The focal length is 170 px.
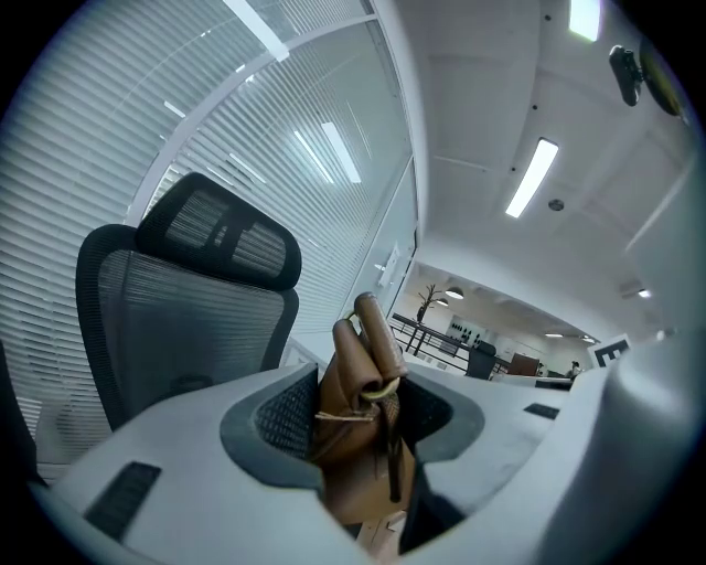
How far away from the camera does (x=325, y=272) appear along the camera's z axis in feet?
2.800

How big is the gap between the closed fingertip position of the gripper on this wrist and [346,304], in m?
1.094

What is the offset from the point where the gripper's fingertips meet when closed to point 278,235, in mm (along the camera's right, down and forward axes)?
(-194, -171, 282)

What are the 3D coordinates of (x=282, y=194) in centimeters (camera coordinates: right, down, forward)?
(-22.5, -28.4, 48.2)

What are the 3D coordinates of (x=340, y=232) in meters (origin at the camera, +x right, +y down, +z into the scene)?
(-0.063, -0.255, 0.828)

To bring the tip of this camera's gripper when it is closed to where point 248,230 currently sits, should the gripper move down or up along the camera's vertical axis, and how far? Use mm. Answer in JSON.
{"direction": "up", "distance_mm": 170}

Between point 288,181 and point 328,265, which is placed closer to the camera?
point 288,181

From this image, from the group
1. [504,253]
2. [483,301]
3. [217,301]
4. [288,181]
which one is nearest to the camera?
[217,301]

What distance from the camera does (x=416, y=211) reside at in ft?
6.746

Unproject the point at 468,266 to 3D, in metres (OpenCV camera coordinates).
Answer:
(2.262, -0.309, 2.881)

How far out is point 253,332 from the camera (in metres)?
0.399

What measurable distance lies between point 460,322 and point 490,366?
3.438 meters

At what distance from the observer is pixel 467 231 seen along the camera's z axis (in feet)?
9.635

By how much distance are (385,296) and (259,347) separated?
6.363 ft

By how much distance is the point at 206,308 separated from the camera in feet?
0.940

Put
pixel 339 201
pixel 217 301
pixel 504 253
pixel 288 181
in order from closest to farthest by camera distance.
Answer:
pixel 217 301, pixel 288 181, pixel 339 201, pixel 504 253

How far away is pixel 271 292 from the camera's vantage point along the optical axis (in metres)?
0.448

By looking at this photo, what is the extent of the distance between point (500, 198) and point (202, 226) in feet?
11.215

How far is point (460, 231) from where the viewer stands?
2.978 meters

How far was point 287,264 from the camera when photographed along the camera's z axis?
1.338ft

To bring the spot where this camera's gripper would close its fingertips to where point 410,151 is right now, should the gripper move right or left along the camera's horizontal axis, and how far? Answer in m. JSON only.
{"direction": "right", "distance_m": 0.505}

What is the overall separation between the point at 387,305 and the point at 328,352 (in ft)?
7.037

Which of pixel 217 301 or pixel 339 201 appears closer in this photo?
pixel 217 301

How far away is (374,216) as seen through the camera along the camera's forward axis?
42.62 inches

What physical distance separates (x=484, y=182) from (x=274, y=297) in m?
3.085

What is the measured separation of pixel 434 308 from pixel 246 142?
20.102ft

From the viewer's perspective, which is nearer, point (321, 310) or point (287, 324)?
point (287, 324)
